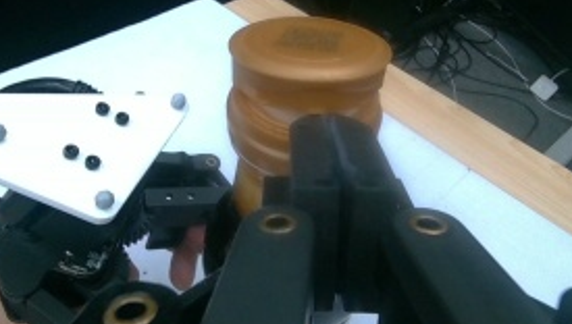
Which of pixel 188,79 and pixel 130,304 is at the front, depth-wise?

Pixel 130,304

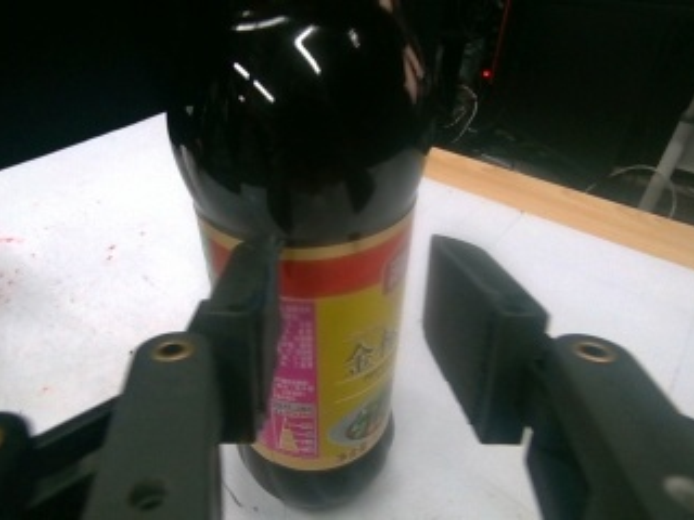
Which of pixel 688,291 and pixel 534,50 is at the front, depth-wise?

Pixel 688,291

